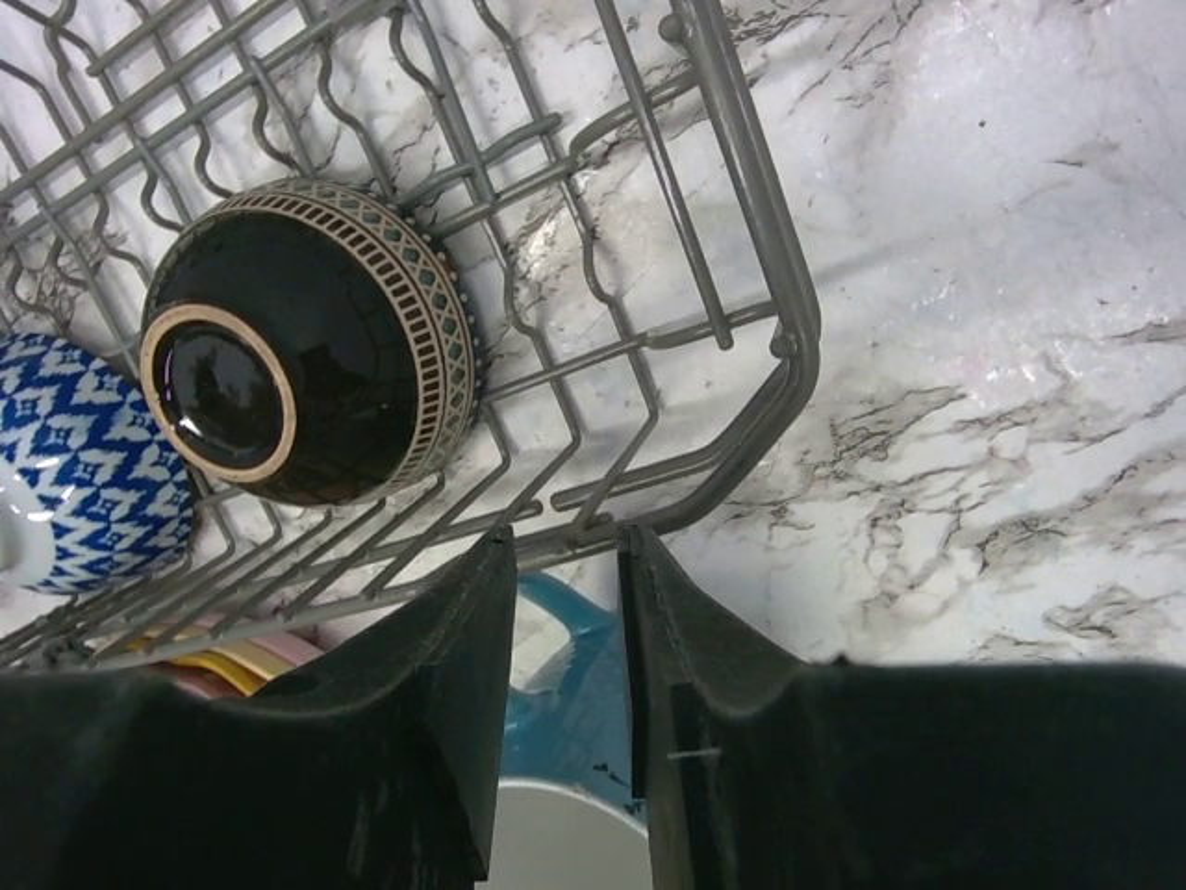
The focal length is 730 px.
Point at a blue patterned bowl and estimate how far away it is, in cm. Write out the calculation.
Location: (97, 501)
Opposite edges: (96, 358), (96, 590)
Apparent span = 590 - 358 = 232 px
True span ≈ 9.7 cm
Depth = focal length × true span / apparent span = 730 × 9.7 / 232 = 30.5 cm
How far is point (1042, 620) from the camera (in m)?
0.23
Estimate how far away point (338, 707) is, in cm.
6.1
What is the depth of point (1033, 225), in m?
0.19
